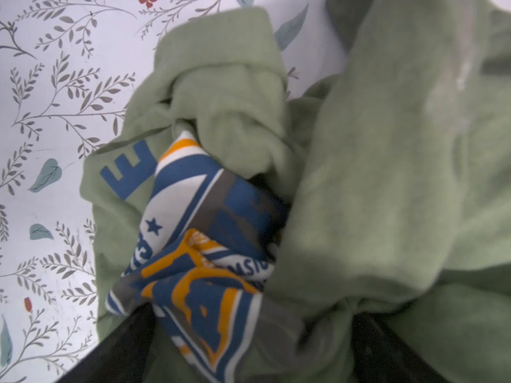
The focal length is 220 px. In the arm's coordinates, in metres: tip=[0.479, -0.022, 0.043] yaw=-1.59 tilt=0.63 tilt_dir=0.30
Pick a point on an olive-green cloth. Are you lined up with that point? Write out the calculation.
Olive-green cloth: at (408, 108)
Spot straight below the gripper: (248, 315)
Error right in the picture ≈ 0.048 m
Error up in the picture ≈ 0.062 m
Picture right, in the arm's axes = (cos(yaw), sin(yaw)) = (cos(-1.59), sin(-1.59)) = (-0.019, -1.000)
Picture up, in the arm's axes = (-sin(yaw), cos(yaw)) = (1.000, -0.019)
Move = error right × picture right + error up × picture up = 0.048 × (-0.019, -1.000) + 0.062 × (1.000, -0.019) = (0.061, -0.049) m
Target = tip + move = (0.479, -0.022) + (0.061, -0.049) = (0.540, -0.071) m
Distance to move = √(0.061² + (-0.049)²) = 0.078 m
Lined up (within 0.02 m)? 0.078 ≥ 0.02, so no
